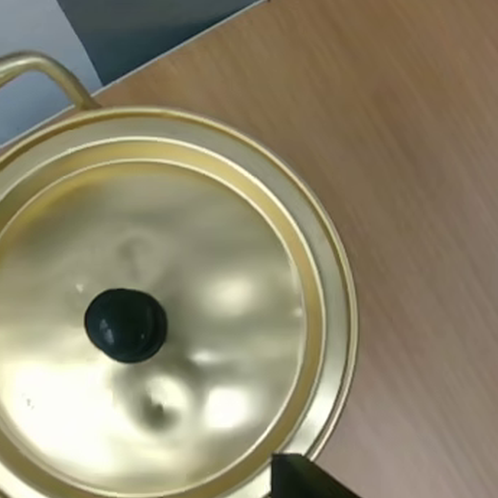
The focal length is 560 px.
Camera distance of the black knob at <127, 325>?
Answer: Roughly 188 mm from the viewpoint.
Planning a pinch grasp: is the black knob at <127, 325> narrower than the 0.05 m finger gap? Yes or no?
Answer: Yes
